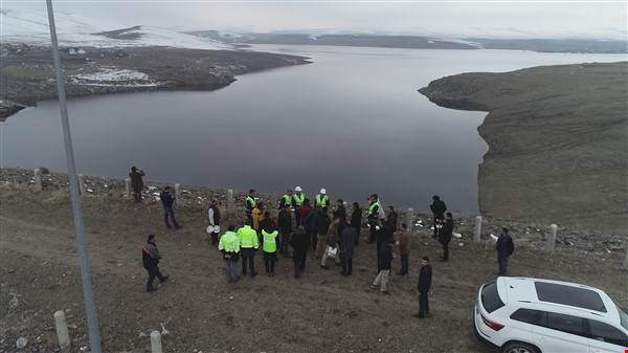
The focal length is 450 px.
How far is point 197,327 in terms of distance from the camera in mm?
10836

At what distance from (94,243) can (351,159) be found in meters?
23.4

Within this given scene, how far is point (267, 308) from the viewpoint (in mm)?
11523

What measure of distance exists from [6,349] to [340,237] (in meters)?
9.13

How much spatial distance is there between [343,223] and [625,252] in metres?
10.1

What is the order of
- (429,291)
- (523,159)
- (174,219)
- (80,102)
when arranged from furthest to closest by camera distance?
(80,102), (523,159), (174,219), (429,291)

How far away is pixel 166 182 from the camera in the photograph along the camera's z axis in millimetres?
28734

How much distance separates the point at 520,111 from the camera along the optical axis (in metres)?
45.8

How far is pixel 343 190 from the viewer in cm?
2889

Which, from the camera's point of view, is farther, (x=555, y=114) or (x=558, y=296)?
(x=555, y=114)

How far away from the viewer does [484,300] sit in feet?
32.9

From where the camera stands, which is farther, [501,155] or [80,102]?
[80,102]

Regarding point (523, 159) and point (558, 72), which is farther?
point (558, 72)

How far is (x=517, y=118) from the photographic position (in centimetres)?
4372

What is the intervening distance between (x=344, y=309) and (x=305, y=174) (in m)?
20.6

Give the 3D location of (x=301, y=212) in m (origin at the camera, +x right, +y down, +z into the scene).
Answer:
(-0.41, 1.20, 15.20)

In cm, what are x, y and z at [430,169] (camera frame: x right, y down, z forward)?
(863, -54, 3325)

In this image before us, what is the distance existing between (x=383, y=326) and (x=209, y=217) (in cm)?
730

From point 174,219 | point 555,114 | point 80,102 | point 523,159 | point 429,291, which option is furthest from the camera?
point 80,102

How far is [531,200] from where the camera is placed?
24.2m

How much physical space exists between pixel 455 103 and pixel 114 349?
6184 cm

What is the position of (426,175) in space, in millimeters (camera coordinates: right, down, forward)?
(7942, -74, 31750)

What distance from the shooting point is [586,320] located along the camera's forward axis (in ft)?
29.0
